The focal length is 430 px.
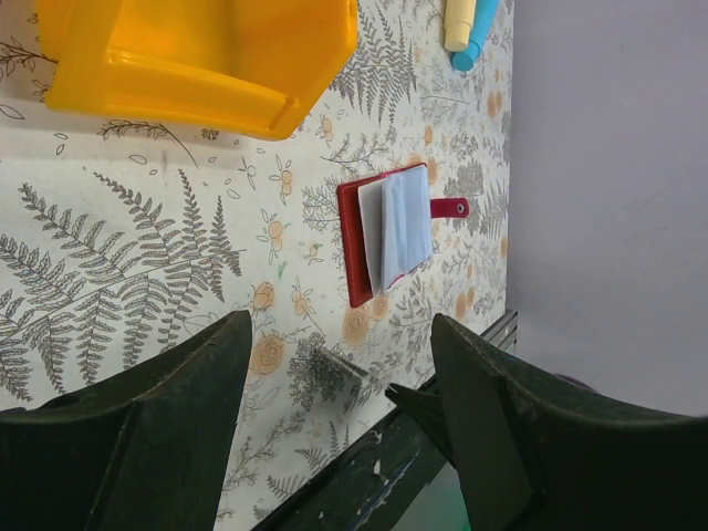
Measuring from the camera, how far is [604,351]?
76.1 centimetres

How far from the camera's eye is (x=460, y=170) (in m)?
0.554

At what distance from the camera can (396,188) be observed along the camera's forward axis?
39.8cm

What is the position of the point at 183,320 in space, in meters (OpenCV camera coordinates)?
(-0.088, 0.028, 0.233)

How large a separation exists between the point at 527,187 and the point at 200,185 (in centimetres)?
68.8

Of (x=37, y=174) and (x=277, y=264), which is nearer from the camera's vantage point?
(x=37, y=174)

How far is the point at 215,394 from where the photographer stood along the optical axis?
10.7 cm

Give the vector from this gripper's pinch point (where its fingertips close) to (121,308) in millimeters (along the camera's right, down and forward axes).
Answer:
(-105, 0, 55)

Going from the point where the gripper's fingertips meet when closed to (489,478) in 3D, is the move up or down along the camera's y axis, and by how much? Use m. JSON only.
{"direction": "down", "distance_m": 0.026}

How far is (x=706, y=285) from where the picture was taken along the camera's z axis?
660mm

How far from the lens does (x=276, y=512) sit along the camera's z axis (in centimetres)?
31.2

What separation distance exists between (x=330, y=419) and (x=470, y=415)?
0.886 feet

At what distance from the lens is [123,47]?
0.635 ft

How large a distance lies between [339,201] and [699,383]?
701mm

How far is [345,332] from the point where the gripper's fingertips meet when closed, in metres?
0.217

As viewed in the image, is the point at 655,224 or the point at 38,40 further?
the point at 655,224

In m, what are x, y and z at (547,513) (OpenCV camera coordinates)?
(0.033, 0.040, 0.070)

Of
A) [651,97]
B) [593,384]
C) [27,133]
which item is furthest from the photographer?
[593,384]

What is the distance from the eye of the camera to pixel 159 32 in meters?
0.207

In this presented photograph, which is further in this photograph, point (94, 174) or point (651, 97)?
point (651, 97)

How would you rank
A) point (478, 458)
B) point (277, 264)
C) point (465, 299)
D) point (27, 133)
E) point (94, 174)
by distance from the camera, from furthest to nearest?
1. point (465, 299)
2. point (277, 264)
3. point (94, 174)
4. point (27, 133)
5. point (478, 458)

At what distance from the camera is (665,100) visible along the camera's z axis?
2.147 ft

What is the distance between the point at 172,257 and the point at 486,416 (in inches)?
7.18

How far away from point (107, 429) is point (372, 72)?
368 millimetres

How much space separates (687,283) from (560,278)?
0.184 metres

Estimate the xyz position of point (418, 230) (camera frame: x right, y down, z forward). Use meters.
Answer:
(0.074, -0.039, 0.442)

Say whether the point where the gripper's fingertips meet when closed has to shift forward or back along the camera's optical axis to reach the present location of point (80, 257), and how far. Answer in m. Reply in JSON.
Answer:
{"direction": "forward", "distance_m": 0.038}
